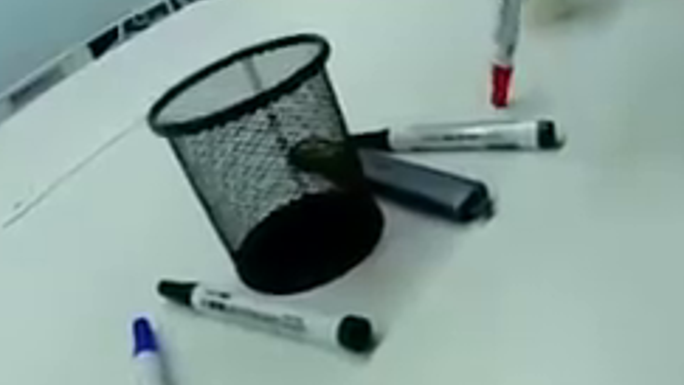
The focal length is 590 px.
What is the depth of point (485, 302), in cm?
23.4
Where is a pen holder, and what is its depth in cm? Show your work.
Pixel: (296, 226)
Endpoints: (203, 206), (347, 134)
Size in the image = √((347 - 203)² + (206 - 134)²) = 161 px
True size ≈ 7.1 cm
Depth = focal length × true size / size in the image = 590 × 7.1 / 161 = 26.0 cm
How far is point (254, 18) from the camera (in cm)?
84.7
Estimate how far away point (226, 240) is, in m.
0.277
